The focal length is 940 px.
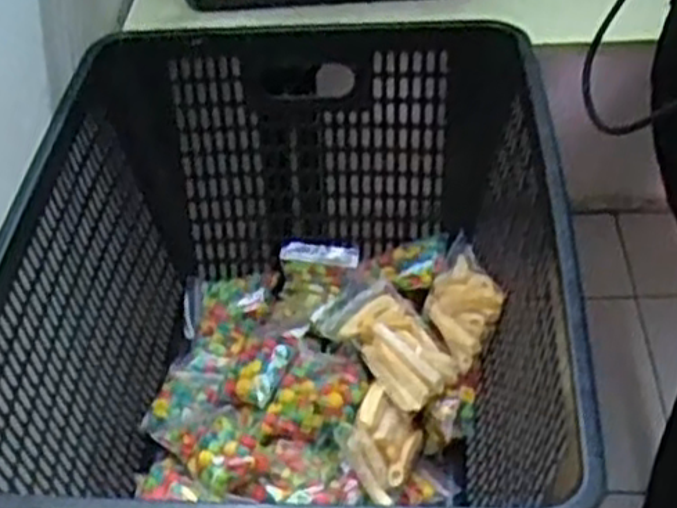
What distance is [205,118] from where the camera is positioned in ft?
3.310

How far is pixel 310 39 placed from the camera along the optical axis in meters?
0.943

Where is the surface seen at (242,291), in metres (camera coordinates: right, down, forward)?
(-0.112, 0.044, 1.090)

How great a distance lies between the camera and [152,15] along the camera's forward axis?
104.3 cm

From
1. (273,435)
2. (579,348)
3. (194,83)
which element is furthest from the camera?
(194,83)

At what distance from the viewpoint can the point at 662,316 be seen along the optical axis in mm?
1758

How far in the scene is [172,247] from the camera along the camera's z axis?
1062 millimetres

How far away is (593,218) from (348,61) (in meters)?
1.039

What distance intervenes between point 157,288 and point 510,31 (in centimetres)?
46.3

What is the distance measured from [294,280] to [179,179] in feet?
0.558

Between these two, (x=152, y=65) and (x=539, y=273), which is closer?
(x=539, y=273)

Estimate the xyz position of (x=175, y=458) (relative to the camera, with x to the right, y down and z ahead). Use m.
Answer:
(-0.160, 0.201, 0.897)

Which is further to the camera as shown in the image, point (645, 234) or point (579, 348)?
point (645, 234)

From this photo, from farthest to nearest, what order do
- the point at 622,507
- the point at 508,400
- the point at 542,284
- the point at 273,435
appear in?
1. the point at 622,507
2. the point at 273,435
3. the point at 508,400
4. the point at 542,284

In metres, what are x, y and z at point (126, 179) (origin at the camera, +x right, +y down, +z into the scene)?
(-0.228, -0.080, 1.001)

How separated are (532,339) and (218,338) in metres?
0.397

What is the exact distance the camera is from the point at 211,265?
3.583 feet

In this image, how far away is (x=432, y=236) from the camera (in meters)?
1.058

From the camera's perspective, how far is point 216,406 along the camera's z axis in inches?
36.78

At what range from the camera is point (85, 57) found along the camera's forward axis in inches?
37.09

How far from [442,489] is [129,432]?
31.3 cm

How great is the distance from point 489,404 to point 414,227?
25.8 cm

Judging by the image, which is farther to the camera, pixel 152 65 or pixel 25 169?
pixel 152 65
